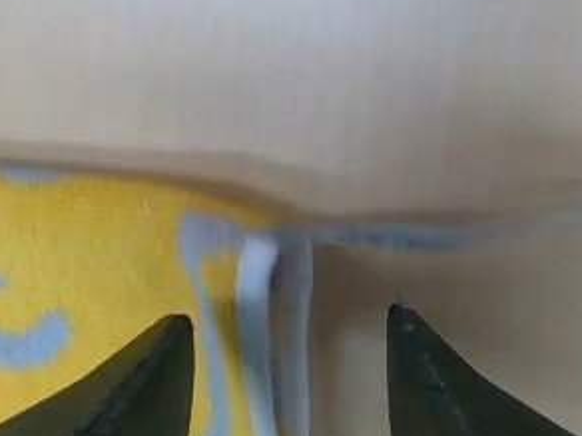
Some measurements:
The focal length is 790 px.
From where the picture was taken, the doubled hem at (284, 345) is about sixteen centimetres away.
From where the picture was taken, pixel (557, 307) is about fourteen centimetres away.
From where the picture was taken, pixel (18, 138) is about eighteen centimetres away.
From where the picture was taken, pixel (369, 319) is about sixteen centimetres away.
From where the picture was taken, pixel (415, 144) is about fifteen centimetres away.
From where the picture was taken, pixel (495, 403) is about ten centimetres away.
